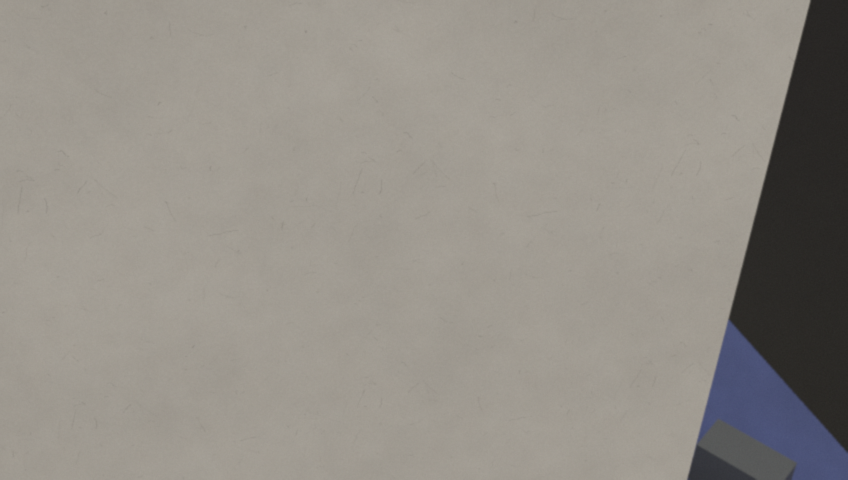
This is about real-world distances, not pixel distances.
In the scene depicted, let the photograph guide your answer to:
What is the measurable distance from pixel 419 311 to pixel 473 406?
4.4 cm

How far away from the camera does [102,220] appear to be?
311mm

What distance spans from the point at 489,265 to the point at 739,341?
2.182 ft

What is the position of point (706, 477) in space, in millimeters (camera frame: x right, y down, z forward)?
(187, 157, 853)

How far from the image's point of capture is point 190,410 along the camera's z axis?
36.0 cm

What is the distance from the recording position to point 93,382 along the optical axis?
348mm

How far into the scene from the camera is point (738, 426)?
900 millimetres

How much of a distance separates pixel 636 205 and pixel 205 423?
136 mm

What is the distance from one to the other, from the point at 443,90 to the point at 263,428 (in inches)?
4.91

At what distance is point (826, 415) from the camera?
147.0cm

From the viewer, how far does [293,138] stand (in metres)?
0.301

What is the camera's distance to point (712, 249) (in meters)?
0.342

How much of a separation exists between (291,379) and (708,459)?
0.544 meters

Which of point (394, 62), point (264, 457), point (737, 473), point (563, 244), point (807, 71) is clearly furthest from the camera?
point (807, 71)

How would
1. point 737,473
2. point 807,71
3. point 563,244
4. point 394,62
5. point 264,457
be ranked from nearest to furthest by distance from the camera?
point 394,62
point 563,244
point 264,457
point 737,473
point 807,71

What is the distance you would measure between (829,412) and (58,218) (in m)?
1.292

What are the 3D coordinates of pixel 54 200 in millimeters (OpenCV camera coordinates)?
(-87, -9, 305)

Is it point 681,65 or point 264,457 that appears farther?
point 264,457

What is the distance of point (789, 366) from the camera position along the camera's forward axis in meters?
1.511

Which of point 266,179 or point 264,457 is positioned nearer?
point 266,179

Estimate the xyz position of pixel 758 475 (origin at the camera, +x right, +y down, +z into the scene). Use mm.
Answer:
(214, 150, 824)

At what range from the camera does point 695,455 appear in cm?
84.8
